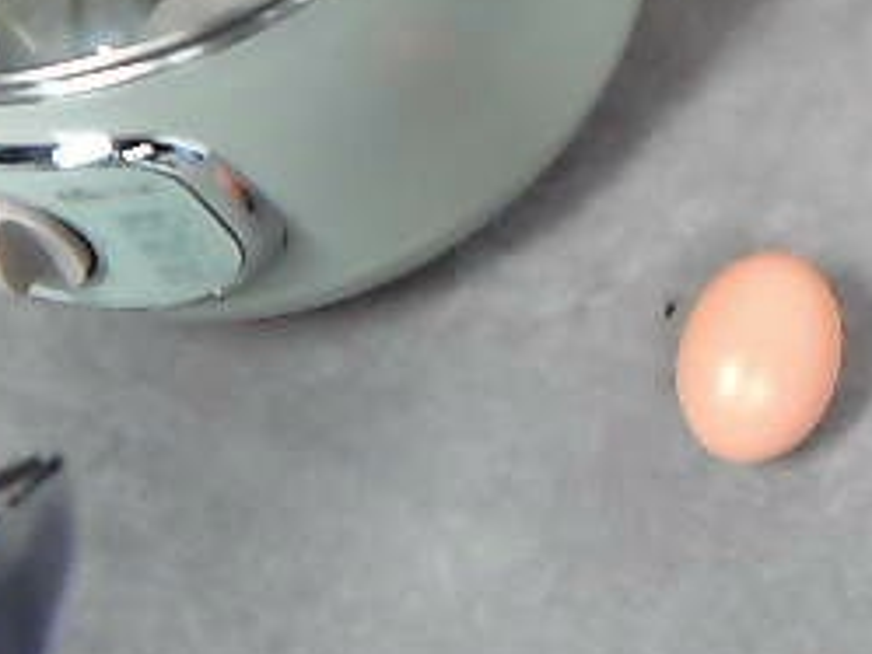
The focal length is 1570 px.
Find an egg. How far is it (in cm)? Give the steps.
Location: (758, 347)
Opposite edges: (759, 253), (759, 459)
Span in the image = 459 - 253 = 206 px
Real span ~ 5.4 cm
Distance = focal length * real span / span in the image = 1570 * 5.4 / 206 = 41.2 cm
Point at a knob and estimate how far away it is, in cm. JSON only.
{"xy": [19, 250], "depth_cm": 40.8}
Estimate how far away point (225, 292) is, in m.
0.423
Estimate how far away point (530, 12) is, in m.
0.424
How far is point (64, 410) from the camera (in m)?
0.481
